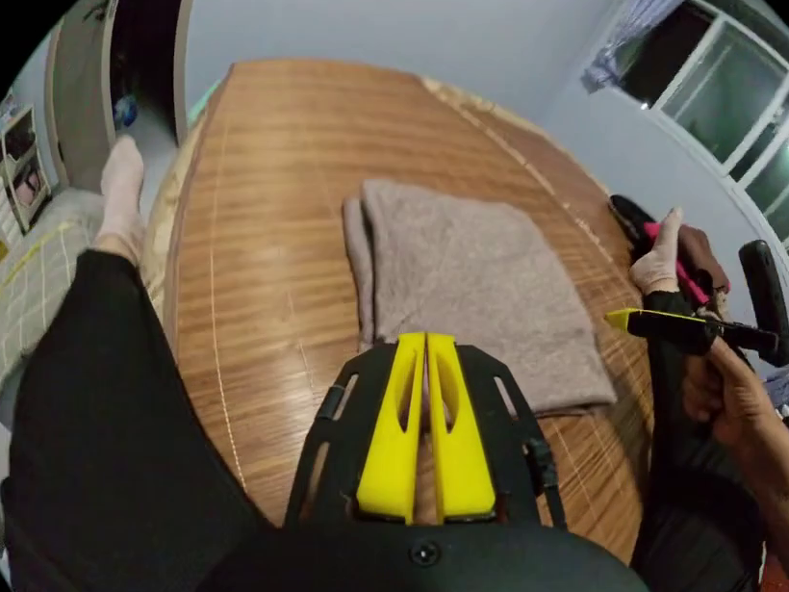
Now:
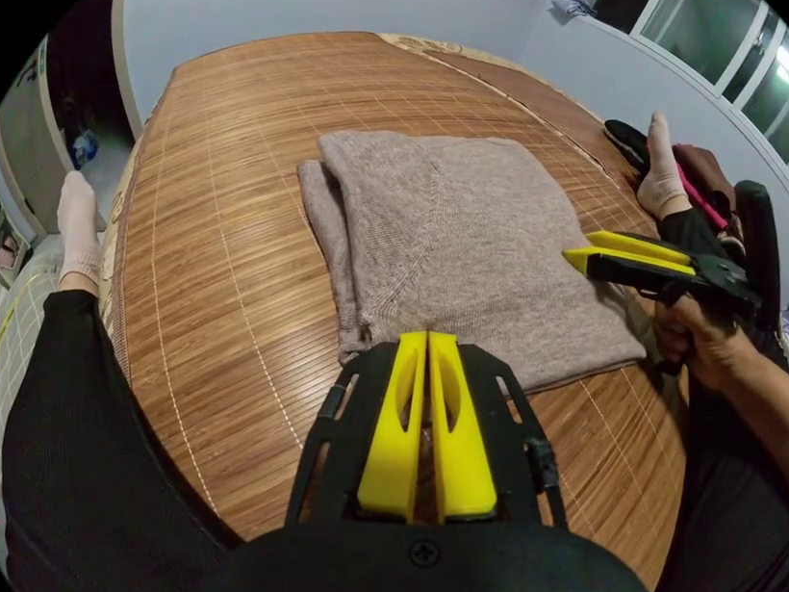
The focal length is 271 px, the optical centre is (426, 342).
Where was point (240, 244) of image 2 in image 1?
[290, 258]
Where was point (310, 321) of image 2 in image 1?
[343, 335]
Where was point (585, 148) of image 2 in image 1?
[586, 221]
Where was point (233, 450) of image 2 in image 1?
[266, 425]
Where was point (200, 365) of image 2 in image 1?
[246, 350]
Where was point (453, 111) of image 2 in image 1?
[477, 174]
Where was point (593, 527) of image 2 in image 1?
hidden
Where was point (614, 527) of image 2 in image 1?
hidden
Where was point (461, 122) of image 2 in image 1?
[482, 186]
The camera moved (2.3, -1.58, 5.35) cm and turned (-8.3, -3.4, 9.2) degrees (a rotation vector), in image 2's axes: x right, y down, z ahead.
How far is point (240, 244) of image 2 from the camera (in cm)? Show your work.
In image 1: (290, 258)
Lens distortion: too large to triangulate
Depth ≈ 19.7 cm
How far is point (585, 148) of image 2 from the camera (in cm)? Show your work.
In image 1: (586, 221)
Lens distortion: too large to triangulate
Depth ≈ 53.0 cm
